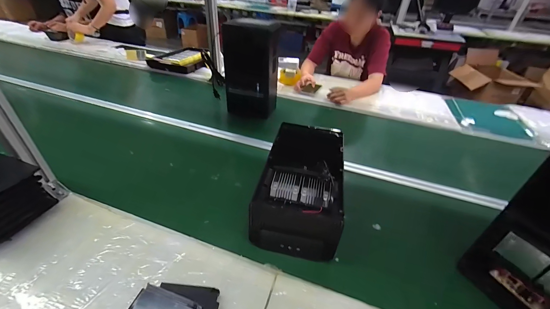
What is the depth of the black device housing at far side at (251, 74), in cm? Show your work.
Opposite edges: (252, 18), (245, 116)
Real size ~ 40.6 cm
Size in pixels = sqrt((252 - 245)**2 + (116 - 18)**2) = 98 px
Focal length ~ 250 px
Depth = focal length * real size / size in pixels = 250 * 40.6 / 98 = 103.6 cm
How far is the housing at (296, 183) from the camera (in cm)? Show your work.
Opposite edges: (296, 124), (296, 257)
Real size ~ 34.3 cm
Size in pixels = 257 - 124 = 133 px
Depth = focal length * real size / size in pixels = 250 * 34.3 / 133 = 64.5 cm
